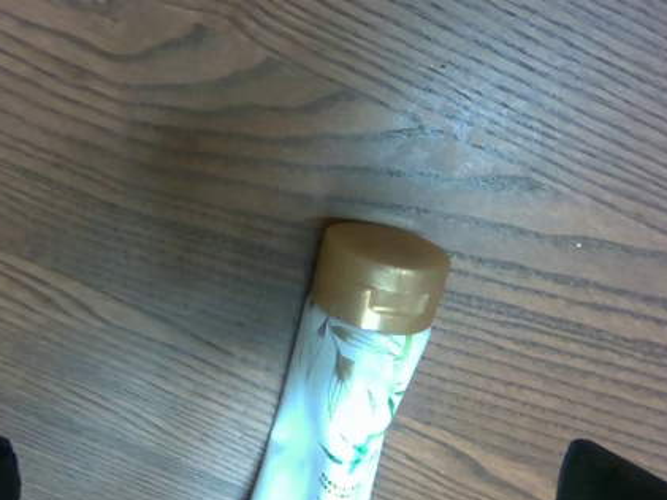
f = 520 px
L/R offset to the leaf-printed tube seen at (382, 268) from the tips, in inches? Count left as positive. -1.4
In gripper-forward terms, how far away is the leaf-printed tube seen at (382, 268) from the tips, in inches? 3.4
